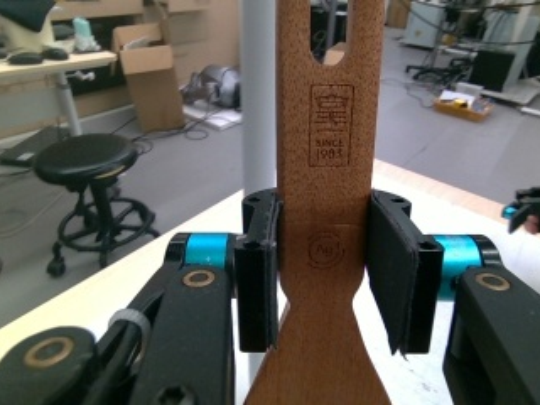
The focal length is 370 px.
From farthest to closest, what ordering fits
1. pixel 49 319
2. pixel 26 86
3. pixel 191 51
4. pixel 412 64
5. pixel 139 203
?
pixel 412 64 → pixel 191 51 → pixel 26 86 → pixel 139 203 → pixel 49 319

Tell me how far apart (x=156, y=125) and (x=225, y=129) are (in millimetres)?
443

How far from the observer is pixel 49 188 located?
5.996 ft

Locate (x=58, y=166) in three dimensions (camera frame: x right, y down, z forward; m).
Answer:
(-0.643, -0.111, 1.141)

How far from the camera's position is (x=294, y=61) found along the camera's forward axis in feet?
0.273

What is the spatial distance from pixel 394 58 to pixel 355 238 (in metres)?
4.949

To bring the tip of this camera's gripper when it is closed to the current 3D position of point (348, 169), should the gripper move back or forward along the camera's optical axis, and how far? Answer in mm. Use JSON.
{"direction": "back", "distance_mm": 23}

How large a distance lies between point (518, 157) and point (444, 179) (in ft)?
2.360

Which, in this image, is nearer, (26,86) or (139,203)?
(139,203)

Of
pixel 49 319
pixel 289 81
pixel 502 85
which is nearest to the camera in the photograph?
pixel 289 81

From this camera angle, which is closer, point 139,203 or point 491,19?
point 139,203

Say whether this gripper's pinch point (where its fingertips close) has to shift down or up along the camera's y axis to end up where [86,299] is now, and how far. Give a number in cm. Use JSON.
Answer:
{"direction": "down", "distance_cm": 11.5}

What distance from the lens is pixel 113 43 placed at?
2.336 metres

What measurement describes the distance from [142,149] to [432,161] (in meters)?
1.760

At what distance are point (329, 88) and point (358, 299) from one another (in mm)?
437

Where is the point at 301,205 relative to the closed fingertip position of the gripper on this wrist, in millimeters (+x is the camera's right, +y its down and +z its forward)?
(-7, -7, -22)

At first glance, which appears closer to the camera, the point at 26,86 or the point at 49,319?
the point at 49,319

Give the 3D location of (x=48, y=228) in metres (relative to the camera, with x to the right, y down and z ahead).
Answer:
(-0.927, 0.109, 1.571)

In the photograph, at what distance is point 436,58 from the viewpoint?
4.155 m

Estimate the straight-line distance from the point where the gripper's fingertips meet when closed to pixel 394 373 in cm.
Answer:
35.4

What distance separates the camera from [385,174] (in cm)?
76.6

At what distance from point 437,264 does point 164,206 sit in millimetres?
1739

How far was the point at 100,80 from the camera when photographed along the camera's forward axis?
2.541 metres

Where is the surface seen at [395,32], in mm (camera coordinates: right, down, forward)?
(1955, -2634, 5570)

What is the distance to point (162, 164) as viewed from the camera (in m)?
2.058

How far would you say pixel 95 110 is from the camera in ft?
8.489

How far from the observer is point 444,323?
0.448 meters
